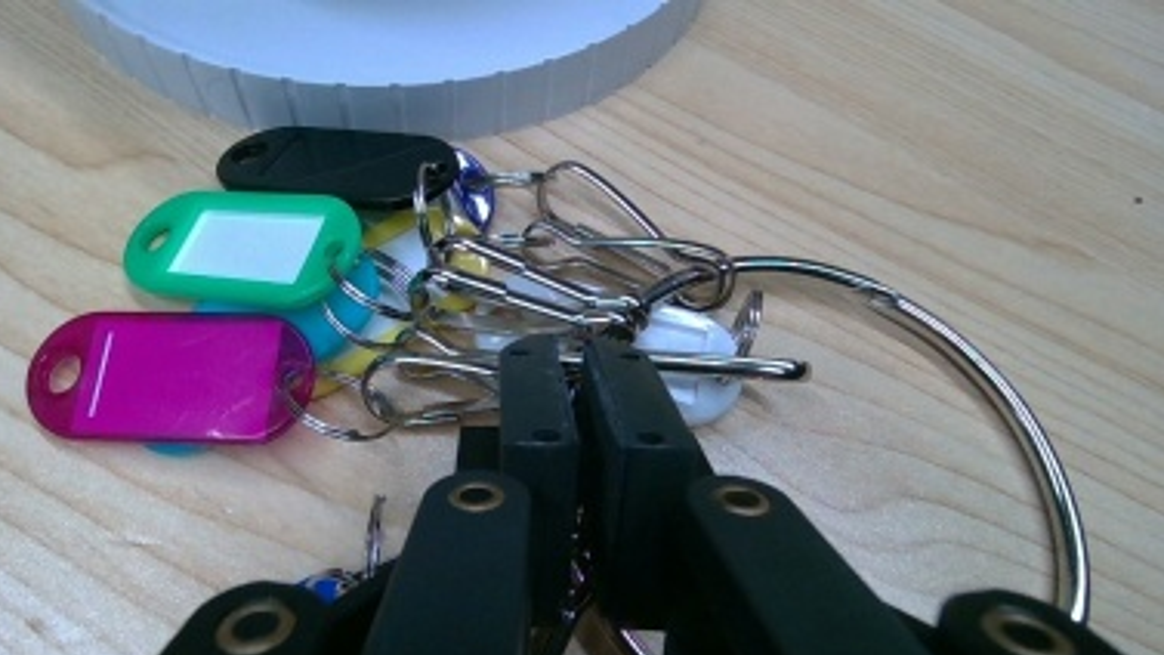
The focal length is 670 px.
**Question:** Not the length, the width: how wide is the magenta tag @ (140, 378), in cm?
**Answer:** 2.0 cm.

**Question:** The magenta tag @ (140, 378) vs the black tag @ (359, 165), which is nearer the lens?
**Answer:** The magenta tag.

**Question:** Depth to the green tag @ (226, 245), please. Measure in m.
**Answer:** 0.111 m.

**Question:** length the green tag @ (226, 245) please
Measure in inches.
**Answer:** 1.5 in.

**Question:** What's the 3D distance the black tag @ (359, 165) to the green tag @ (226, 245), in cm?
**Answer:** 3.0 cm.

